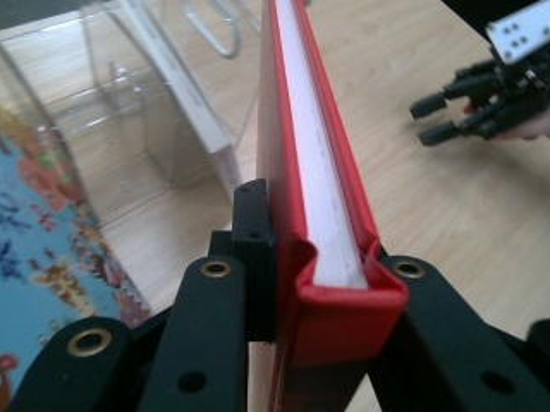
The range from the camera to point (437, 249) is 41.7 centimeters.
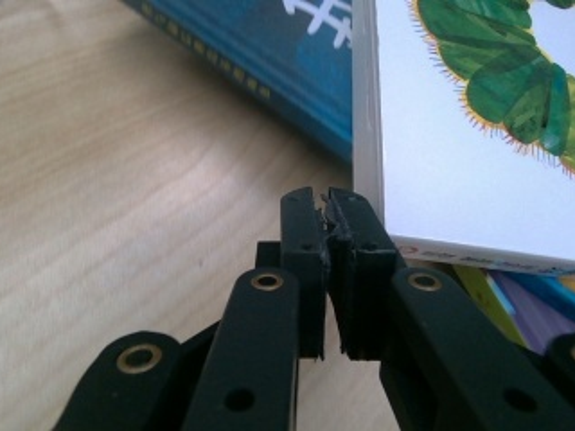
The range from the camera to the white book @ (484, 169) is 10.9 centimeters.
